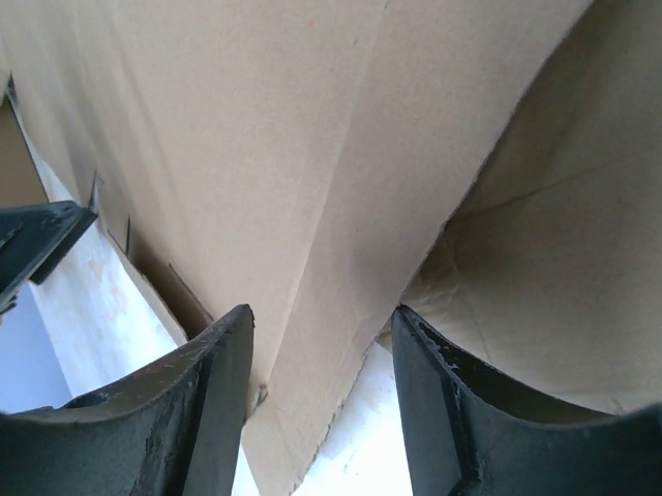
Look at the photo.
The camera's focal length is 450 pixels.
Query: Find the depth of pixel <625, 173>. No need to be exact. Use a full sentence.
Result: The z-distance from the camera to pixel <625, 173> is 11 cm.
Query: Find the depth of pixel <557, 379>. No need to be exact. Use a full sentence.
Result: The z-distance from the camera to pixel <557, 379> is 14 cm.
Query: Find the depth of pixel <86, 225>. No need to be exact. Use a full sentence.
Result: The z-distance from the camera to pixel <86, 225> is 39 cm.
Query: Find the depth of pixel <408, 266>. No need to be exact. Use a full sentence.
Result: The z-distance from the camera to pixel <408, 266> is 18 cm.
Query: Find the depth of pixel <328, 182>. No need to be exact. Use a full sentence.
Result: The z-distance from the camera to pixel <328, 182> is 20 cm.
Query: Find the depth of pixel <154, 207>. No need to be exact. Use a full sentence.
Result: The z-distance from the camera to pixel <154, 207> is 32 cm.
